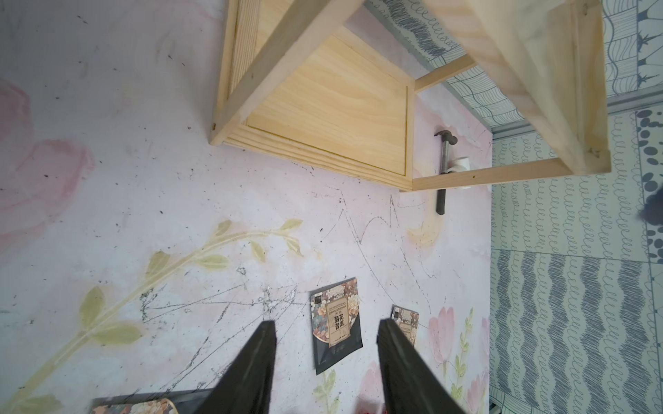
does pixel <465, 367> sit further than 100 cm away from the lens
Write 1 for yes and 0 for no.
0
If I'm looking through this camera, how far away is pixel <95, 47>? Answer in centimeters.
17.6 cm
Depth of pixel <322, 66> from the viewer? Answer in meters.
0.282 m
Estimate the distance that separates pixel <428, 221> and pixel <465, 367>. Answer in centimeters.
33.3 cm
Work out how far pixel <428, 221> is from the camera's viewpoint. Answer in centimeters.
44.8 cm
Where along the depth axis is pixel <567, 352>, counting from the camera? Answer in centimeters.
54.7 cm
